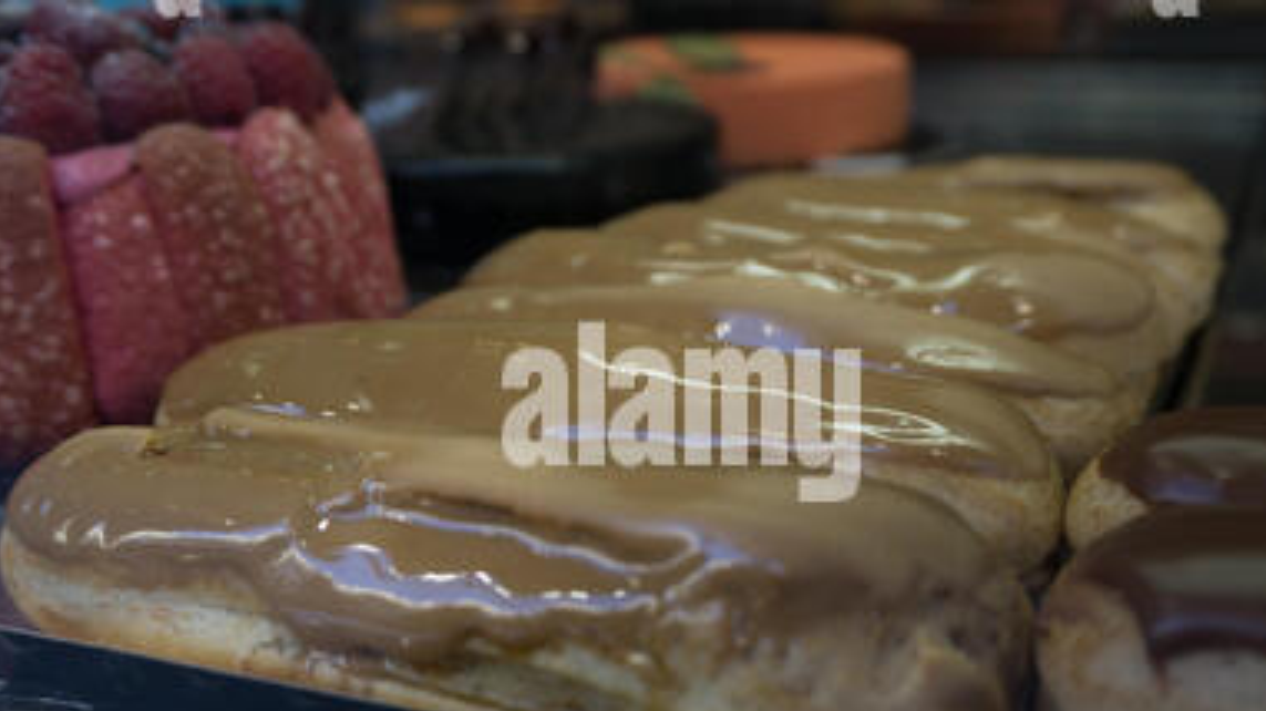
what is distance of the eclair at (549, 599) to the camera 26.4 cm.
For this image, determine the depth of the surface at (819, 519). 26.6 cm.
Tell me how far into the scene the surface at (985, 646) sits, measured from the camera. 26.8 cm.
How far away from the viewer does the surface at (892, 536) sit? 26.5 cm.
